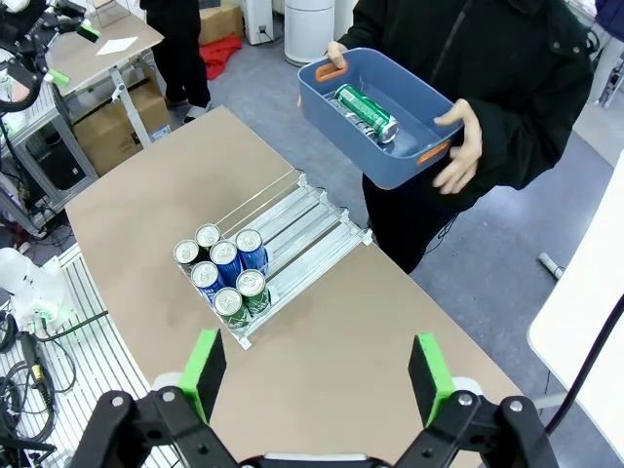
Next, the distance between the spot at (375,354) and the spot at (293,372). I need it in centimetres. 17.2 centimetres
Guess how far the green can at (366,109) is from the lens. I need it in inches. 24.0 inches
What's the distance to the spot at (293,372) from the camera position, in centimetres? 67.2 centimetres
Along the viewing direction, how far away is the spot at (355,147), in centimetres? 59.3 centimetres
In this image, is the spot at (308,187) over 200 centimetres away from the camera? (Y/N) N
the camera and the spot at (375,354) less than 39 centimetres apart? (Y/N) N
